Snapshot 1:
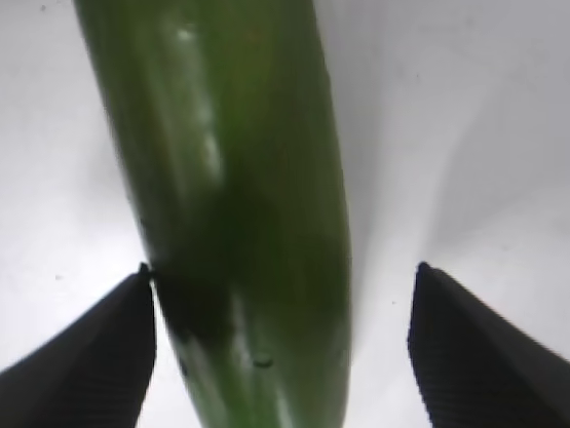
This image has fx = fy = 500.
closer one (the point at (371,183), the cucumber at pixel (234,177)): The cucumber at pixel (234,177)
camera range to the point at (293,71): 10 cm
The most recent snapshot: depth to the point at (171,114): 9 cm
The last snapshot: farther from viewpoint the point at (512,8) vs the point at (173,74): The point at (512,8)
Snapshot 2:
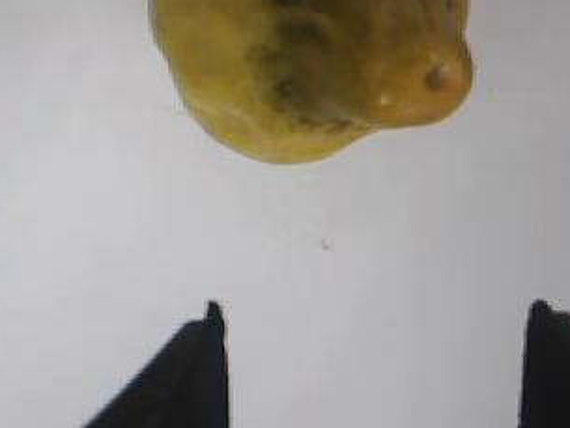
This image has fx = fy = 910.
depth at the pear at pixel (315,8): 19 cm
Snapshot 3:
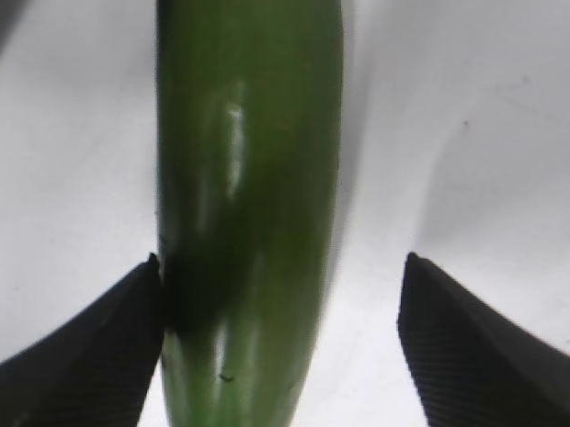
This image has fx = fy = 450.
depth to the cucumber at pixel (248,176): 10 cm
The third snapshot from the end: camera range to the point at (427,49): 12 cm
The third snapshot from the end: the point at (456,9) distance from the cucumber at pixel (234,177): 7 cm
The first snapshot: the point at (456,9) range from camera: 12 cm
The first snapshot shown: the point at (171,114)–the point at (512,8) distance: 9 cm
